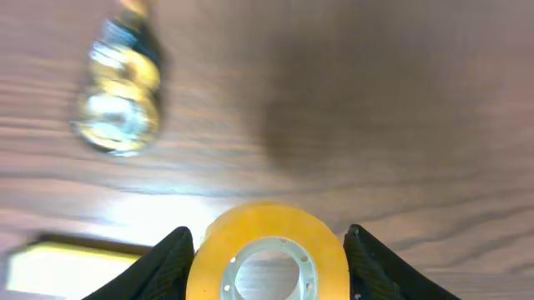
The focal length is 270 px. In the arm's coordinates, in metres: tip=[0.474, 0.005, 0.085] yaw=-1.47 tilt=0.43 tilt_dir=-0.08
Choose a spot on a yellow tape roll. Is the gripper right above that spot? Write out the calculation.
Yellow tape roll: pixel (268, 221)
Where the gripper would land: (253, 199)
Error right in the image ≈ 0.000 m
Error up in the image ≈ 0.013 m (measured in the arm's xy plane; from this camera angle, the point appears below the landing spot)
Image right, in the arm's axes = (cos(yaw), sin(yaw)) = (cos(-1.47), sin(-1.47)) = (0.101, -0.995)
Image up, in the arm's axes = (-sin(yaw), cos(yaw)) = (0.995, 0.101)
Move = error right · image right + error up · image up = 0.000 · (0.101, -0.995) + 0.013 · (0.995, 0.101) = (0.013, 0.001) m
New position = tip + move = (0.474, 0.005) + (0.013, 0.001) = (0.487, 0.006) m
Length of the move = √(0.013² + 0.001²) = 0.013 m
Lined up (within 0.02 m)? 0.013 < 0.02, so yes
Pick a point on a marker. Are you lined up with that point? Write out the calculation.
Marker: pixel (67, 262)
Where the gripper would land: (253, 199)
Error right in the image ≈ -0.113 m
Error up in the image ≈ -0.036 m
Image right, in the arm's axes = (cos(yaw), sin(yaw)) = (cos(-1.47), sin(-1.47)) = (0.101, -0.995)
Image up, in the arm's axes = (-sin(yaw), cos(yaw)) = (0.995, 0.101)
Move = error right · image right + error up · image up = -0.113 · (0.101, -0.995) + (-0.036) · (0.995, 0.101) = (-0.047, 0.109) m
New position = tip + move = (0.474, 0.005) + (-0.047, 0.109) = (0.427, 0.114) m
Length of the move = √((-0.047)² + 0.109²) = 0.119 m
Lined up (within 0.02 m)? 0.119 ≥ 0.02, so no
